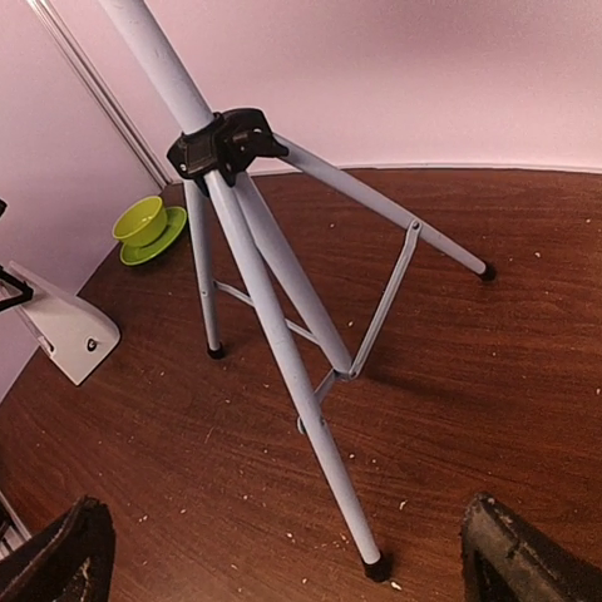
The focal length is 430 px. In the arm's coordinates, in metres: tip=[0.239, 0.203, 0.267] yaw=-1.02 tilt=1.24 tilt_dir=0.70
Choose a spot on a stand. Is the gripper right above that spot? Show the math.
Stand: at (253, 251)
Spot straight below the gripper: (422, 592)
Gap right in the picture ≈ -0.025 m
Gap up in the picture ≈ 0.146 m
Picture right, in the arm's axes = (cos(yaw), sin(yaw)) = (cos(-1.02), sin(-1.02)) = (0.523, -0.852)
Picture up, in the arm's axes = (-sin(yaw), cos(yaw)) = (0.852, 0.523)
Move = gap right · picture right + gap up · picture up = -0.025 · (0.523, -0.852) + 0.146 · (0.852, 0.523) = (0.111, 0.098) m
Target = tip + move = (0.239, 0.203) + (0.111, 0.098) = (0.350, 0.301) m
Distance to move = √(0.111² + 0.098²) = 0.148 m
Lined up (within 0.02 m)? 0.148 ≥ 0.02, so no
